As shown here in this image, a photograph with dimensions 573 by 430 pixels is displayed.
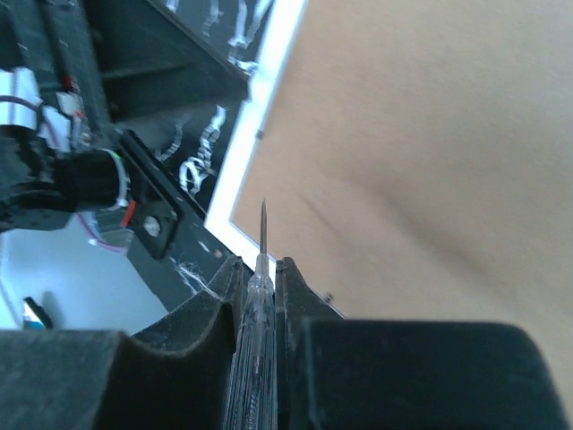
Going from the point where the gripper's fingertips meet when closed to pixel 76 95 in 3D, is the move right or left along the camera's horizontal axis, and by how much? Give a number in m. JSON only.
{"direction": "left", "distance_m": 0.085}

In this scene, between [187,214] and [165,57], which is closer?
[165,57]

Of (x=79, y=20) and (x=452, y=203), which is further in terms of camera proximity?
(x=452, y=203)

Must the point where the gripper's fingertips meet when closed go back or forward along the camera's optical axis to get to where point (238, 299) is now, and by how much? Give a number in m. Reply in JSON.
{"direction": "back", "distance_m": 0.038}

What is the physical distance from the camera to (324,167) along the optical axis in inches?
9.37

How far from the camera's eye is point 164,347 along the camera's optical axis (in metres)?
0.07

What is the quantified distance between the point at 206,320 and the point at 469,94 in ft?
0.54

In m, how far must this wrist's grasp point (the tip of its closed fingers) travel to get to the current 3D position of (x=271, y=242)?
0.12

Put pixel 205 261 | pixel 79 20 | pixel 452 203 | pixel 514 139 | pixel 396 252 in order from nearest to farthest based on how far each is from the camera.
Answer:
pixel 79 20 → pixel 514 139 → pixel 452 203 → pixel 396 252 → pixel 205 261

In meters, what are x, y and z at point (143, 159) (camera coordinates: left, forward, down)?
(0.145, 0.390, -0.056)

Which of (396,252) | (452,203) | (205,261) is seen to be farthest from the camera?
(205,261)

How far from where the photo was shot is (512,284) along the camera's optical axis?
18.4cm

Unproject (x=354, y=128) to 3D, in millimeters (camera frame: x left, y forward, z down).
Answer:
(-39, 222, -49)

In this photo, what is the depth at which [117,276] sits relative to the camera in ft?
1.52

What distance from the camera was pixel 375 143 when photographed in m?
0.22

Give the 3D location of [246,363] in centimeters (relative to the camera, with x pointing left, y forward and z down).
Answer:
(1.2, 11.6, 4.5)

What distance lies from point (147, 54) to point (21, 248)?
2.138 ft

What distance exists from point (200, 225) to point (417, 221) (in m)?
0.20

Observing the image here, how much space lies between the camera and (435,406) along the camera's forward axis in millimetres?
30

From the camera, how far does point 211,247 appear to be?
13.70 inches

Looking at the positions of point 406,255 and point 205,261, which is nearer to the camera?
point 406,255

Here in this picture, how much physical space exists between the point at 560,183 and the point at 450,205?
0.05 metres

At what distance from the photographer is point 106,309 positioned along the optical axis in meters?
0.50

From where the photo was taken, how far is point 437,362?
1.25 inches

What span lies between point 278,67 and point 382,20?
0.07m

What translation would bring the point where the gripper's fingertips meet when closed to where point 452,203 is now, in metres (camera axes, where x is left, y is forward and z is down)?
(-0.093, 0.047, -0.025)

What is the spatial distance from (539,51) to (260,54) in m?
0.15
